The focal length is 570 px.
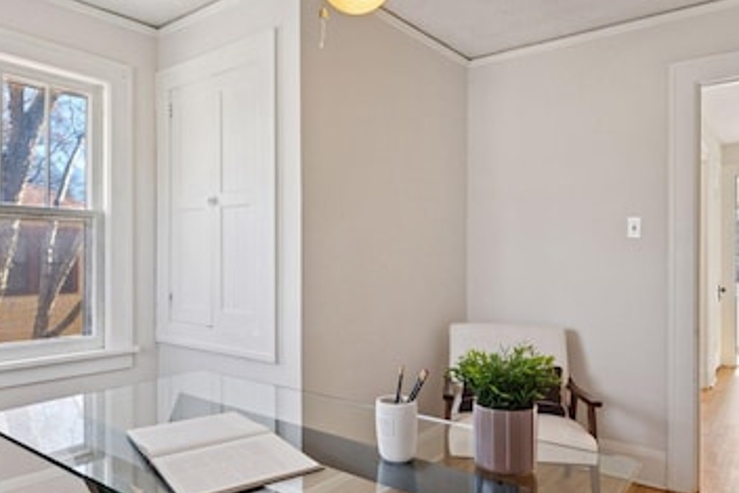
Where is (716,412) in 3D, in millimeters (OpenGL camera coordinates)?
(2823, -1356, -4655)

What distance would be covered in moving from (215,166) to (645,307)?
2417 mm

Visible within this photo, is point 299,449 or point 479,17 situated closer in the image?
point 299,449

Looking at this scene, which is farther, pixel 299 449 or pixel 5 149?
pixel 5 149

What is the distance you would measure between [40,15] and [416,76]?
1957 mm

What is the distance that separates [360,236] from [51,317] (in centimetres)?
164

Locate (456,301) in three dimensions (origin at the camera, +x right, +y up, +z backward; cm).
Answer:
(56, -36, -366)

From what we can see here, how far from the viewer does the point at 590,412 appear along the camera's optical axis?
283 centimetres

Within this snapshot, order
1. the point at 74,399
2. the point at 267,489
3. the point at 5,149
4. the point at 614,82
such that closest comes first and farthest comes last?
the point at 267,489
the point at 74,399
the point at 5,149
the point at 614,82

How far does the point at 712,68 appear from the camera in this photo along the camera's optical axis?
9.65ft

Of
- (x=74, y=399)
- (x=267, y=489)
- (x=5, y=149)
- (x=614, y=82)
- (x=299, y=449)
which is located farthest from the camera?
(x=614, y=82)

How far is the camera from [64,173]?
293 cm

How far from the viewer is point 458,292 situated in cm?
369

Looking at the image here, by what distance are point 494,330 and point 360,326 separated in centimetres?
94

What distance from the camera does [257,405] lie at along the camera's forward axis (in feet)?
6.13

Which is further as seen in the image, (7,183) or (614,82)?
(614,82)

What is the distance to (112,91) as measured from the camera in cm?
305

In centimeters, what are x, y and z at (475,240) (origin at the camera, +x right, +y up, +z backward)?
(69, 4, -375)

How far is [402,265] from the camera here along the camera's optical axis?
125 inches

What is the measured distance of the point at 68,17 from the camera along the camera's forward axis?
9.42 ft

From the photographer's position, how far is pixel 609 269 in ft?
10.7

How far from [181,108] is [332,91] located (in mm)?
919

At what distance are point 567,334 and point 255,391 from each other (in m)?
2.04
